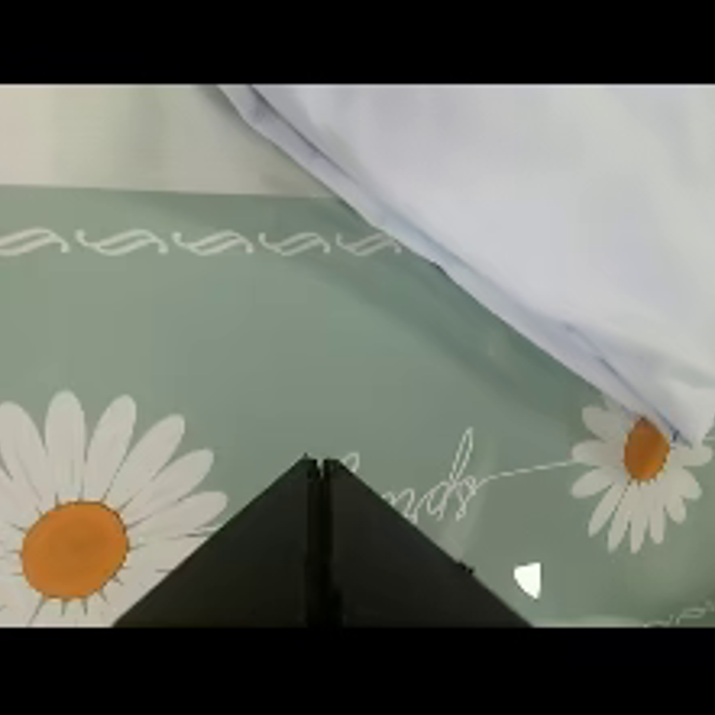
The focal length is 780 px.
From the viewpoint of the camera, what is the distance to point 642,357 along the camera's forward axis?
42.9 centimetres

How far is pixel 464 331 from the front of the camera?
0.364 meters

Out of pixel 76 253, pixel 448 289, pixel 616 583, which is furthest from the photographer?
pixel 616 583

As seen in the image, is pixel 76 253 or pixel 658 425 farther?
pixel 658 425

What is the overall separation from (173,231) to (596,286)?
8.80 inches

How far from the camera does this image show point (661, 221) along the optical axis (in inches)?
16.70

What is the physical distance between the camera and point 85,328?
10.82 inches

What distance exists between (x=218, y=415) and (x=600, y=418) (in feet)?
0.713

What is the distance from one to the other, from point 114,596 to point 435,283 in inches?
7.41

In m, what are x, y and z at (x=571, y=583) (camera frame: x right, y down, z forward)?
(0.116, 0.123, 0.423)

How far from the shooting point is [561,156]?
383 millimetres

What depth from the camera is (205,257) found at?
11.62 inches

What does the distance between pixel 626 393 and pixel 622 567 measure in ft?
0.333

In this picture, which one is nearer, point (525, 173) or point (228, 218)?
point (228, 218)

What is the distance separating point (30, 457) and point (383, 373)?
0.149 meters

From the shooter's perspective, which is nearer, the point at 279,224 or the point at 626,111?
the point at 279,224

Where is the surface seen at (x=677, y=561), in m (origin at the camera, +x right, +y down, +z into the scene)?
(0.192, 0.122, 0.470)

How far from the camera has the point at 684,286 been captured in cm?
43.8

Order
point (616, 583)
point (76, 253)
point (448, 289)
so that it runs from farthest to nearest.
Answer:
point (616, 583), point (448, 289), point (76, 253)

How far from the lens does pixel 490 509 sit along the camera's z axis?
385mm

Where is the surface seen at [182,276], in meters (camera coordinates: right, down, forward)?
(-0.066, -0.031, 0.292)

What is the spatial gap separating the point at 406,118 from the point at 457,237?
5.8 centimetres

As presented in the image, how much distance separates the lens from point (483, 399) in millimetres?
375
